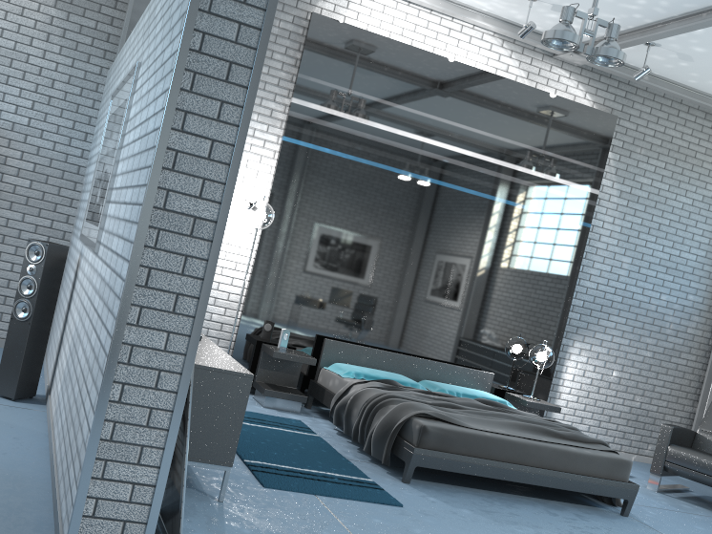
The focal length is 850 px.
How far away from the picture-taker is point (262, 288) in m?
7.68

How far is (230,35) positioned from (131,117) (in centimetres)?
135

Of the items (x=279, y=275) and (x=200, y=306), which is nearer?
(x=200, y=306)

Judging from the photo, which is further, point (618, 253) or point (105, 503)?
point (618, 253)

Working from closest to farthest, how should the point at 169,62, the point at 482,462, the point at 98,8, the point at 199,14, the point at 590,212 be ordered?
1. the point at 199,14
2. the point at 169,62
3. the point at 482,462
4. the point at 98,8
5. the point at 590,212

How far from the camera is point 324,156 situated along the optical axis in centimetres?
779

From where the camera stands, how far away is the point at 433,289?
327 inches

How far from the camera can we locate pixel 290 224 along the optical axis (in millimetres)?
7725

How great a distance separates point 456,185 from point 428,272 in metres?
0.89

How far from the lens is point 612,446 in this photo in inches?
370

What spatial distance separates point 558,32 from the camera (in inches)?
226

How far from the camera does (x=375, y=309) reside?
8096 mm

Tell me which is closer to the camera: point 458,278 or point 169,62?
point 169,62

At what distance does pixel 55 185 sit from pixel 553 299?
4.99 m

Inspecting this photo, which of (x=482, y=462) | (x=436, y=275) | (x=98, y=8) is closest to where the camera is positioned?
(x=482, y=462)

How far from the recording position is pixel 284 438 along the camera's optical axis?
6144mm

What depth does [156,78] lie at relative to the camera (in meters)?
3.53

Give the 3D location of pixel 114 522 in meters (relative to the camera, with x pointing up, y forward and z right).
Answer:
(-0.94, 3.04, -0.89)

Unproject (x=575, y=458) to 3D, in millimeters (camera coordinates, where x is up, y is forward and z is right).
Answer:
(-1397, 6247, 1598)

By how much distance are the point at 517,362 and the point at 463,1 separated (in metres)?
3.57

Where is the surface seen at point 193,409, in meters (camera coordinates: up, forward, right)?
(-0.72, 4.21, -0.82)

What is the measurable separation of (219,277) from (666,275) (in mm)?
4985

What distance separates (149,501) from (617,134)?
24.0 feet
